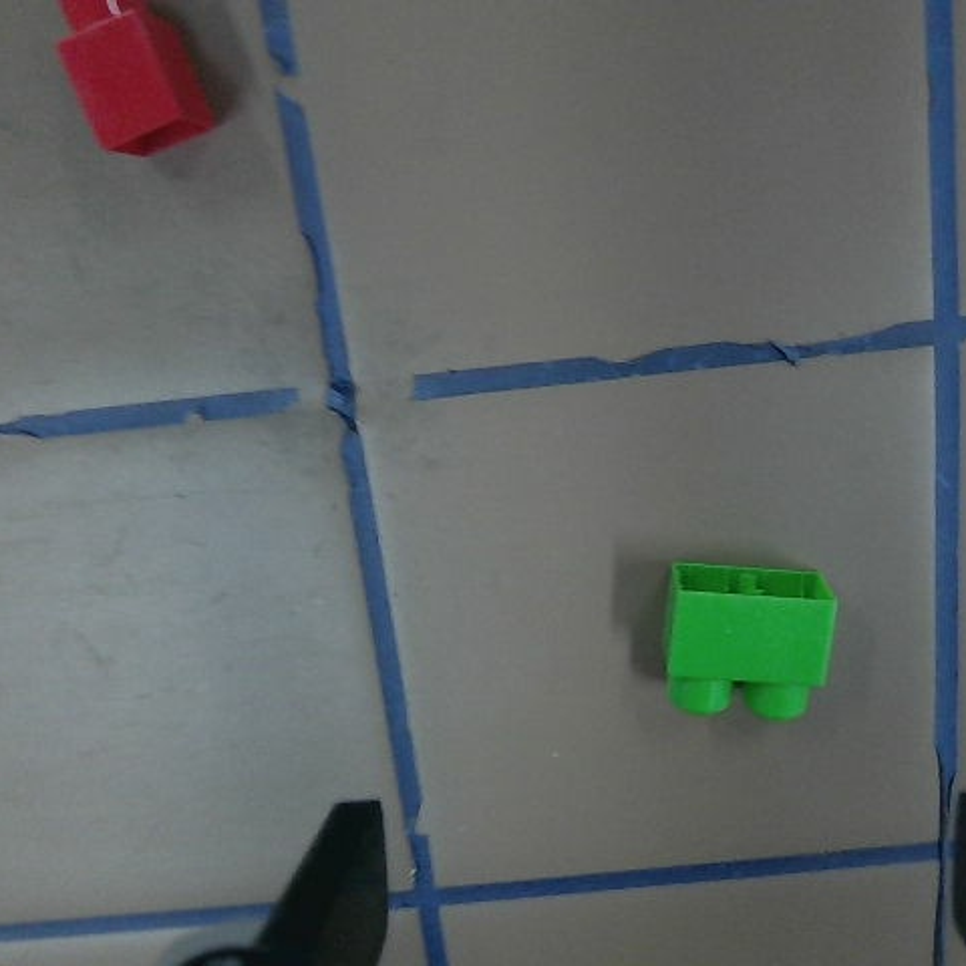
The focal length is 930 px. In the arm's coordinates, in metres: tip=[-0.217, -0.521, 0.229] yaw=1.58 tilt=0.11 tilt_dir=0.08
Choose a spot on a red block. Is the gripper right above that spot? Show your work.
Red block: at (129, 65)
Where the gripper would land: (624, 512)
Offset right in the image ~ -0.161 m
Offset up in the image ~ 0.166 m
Image right, in the arm's axes = (cos(yaw), sin(yaw)) = (cos(1.58), sin(1.58)) = (-0.009, 1.000)
Image up, in the arm's axes = (-sin(yaw), cos(yaw)) = (-1.000, -0.009)
Move = offset right * image right + offset up * image up = -0.161 * (-0.009, 1.000) + 0.166 * (-1.000, -0.009) = (-0.165, -0.162) m
New position = tip + move = (-0.217, -0.521) + (-0.165, -0.162) = (-0.382, -0.683) m
Distance to move = sqrt((-0.165)**2 + (-0.162)**2) = 0.231 m
Lined up (within 0.02 m)? 0.231 >= 0.02, so no
